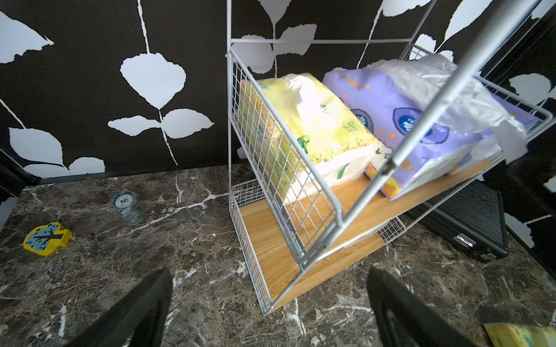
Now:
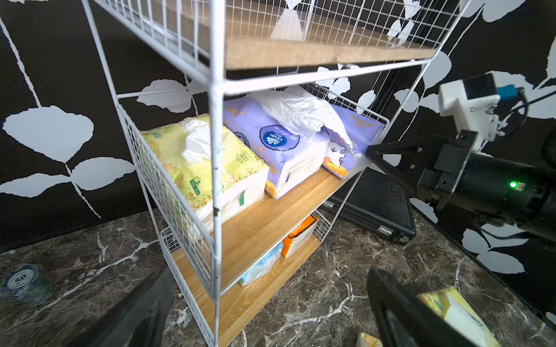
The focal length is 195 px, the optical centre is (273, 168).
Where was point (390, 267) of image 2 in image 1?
[462, 282]
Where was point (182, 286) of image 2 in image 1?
[243, 241]
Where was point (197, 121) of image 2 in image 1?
[302, 78]
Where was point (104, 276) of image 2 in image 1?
[180, 215]
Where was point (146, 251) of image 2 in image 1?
[213, 202]
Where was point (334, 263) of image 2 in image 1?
[395, 260]
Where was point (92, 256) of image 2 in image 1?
[171, 196]
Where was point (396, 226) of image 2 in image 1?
[482, 239]
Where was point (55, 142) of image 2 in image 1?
[155, 89]
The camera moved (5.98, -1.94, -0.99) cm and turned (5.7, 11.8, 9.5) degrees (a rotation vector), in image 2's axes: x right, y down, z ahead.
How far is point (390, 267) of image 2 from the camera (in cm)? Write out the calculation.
Match in image 1: (462, 282)
Lens distortion: small, but non-square pixels can throw off triangulation
Depth ≈ 48.1 cm
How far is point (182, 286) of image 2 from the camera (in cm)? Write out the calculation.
Match in image 1: (243, 241)
Lens distortion: small, but non-square pixels can throw off triangulation
Depth ≈ 35.1 cm
